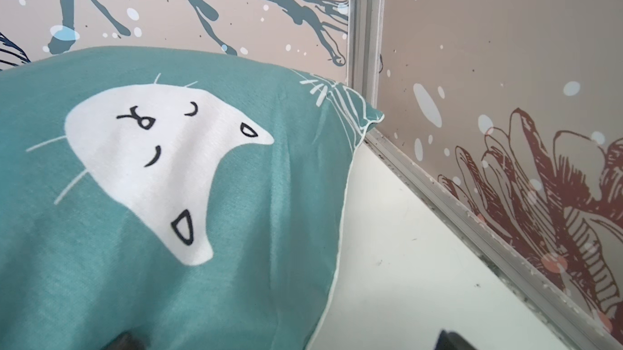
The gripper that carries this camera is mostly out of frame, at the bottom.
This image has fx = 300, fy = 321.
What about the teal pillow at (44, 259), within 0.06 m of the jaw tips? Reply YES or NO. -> NO
